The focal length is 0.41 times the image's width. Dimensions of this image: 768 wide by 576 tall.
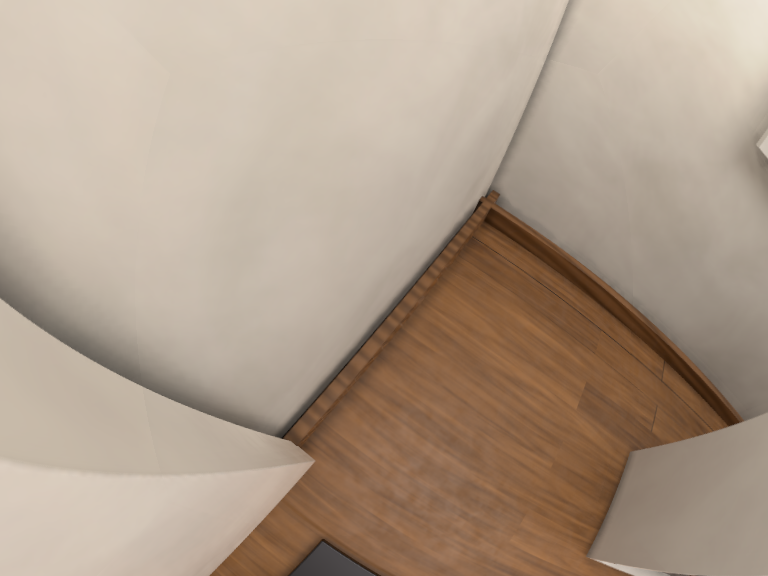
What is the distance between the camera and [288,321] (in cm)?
41.9

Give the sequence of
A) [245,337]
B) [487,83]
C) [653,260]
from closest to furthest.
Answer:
[245,337] → [487,83] → [653,260]

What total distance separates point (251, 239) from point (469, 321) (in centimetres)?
92.2

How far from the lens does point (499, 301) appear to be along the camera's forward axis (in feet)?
3.68

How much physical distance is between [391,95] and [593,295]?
1.29 m

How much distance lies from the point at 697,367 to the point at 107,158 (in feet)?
6.33

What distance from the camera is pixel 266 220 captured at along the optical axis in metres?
0.26

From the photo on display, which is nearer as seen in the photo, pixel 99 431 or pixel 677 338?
pixel 99 431

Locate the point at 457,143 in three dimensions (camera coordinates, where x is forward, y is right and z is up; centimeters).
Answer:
(56.8, 14.5, 28.5)

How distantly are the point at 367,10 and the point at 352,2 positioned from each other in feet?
0.07

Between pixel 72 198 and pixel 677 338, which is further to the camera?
pixel 677 338

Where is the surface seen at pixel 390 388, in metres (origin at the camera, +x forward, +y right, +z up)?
(0.920, 0.020, -0.302)

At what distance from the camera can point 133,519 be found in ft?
0.28

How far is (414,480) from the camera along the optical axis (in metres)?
0.79

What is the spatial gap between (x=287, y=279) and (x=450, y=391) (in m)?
0.74

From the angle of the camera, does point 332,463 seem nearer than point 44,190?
No

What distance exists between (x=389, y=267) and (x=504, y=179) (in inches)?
33.34

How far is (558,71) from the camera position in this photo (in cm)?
77.4

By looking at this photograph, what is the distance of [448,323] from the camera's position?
1.05 metres

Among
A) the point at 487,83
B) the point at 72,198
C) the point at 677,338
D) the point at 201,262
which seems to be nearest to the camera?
the point at 72,198

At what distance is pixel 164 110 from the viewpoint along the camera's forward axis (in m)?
0.12

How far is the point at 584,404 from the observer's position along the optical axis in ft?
3.09

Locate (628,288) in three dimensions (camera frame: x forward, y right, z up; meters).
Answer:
(1.138, 1.108, -0.002)
